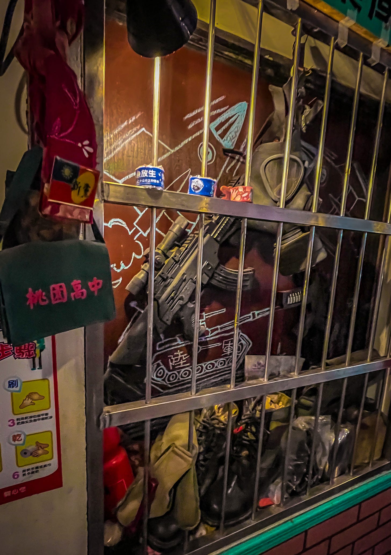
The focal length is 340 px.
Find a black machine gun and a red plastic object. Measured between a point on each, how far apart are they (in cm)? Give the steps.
Black machine gun: pixel (178, 282), depth: about 99.2 cm
Red plastic object: pixel (114, 470), depth: about 91.0 cm
Offset in the image plane: about 52.9 cm
Depth offset = 99.2 - 91.0 = 8.2 cm
Distance = sqrt(offset in the image plane^2 + depth offset^2) = sqrt(52.9^2 + 8.2^2) = 53.5 cm
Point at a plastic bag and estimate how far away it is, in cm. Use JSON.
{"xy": [320, 442], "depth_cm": 125.4}
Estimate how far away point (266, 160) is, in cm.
106.8
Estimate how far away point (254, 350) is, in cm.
117.4
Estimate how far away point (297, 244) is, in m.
1.15
